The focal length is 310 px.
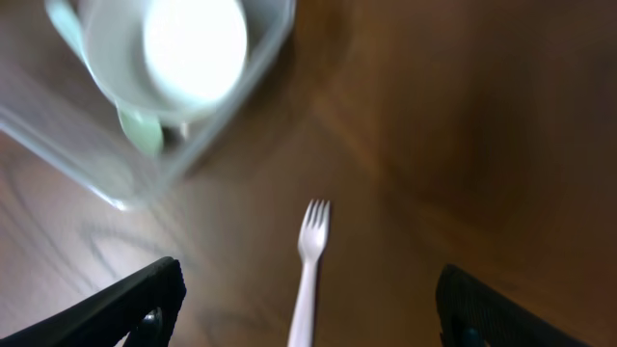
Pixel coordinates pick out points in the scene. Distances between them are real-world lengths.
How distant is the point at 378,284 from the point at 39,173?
0.342 m

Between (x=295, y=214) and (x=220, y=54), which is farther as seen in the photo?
(x=295, y=214)

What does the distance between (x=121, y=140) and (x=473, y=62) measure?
14.11 inches

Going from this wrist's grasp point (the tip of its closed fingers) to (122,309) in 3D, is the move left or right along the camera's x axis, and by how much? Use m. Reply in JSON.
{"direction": "left", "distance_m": 0.039}

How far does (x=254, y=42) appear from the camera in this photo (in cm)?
30.1

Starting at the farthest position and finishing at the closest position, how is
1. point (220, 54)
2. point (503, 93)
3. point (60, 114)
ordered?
point (503, 93), point (60, 114), point (220, 54)

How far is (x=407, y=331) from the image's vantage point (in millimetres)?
322

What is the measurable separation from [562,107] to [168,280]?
16.18 inches

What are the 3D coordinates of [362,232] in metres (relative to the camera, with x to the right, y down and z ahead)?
(0.058, 0.061, 0.316)

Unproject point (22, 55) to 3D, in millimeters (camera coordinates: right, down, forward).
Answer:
(-258, -106, 282)

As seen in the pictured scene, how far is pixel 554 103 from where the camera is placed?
0.332 m

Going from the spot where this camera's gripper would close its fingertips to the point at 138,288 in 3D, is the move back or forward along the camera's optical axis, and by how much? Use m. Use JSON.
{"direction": "back", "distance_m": 0.022}

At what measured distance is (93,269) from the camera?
11.57 inches

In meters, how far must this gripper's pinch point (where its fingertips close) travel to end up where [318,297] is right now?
0.237

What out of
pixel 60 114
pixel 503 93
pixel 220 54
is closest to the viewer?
pixel 220 54

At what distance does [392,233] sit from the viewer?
0.319m

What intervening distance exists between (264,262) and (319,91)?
7.00 inches

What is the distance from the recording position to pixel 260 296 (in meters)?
0.309

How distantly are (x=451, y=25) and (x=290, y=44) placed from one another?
0.168 metres

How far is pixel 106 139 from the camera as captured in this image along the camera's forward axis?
11.42 inches

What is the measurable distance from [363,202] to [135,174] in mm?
222

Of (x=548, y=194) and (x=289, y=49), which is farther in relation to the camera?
(x=548, y=194)

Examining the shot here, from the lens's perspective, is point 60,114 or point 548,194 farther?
point 548,194

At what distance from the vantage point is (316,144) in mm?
310

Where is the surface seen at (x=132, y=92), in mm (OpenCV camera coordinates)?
(-135, -63, 243)

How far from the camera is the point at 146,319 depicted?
81mm

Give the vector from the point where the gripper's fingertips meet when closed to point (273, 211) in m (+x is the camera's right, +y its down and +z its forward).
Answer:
(-0.032, 0.004, 0.213)
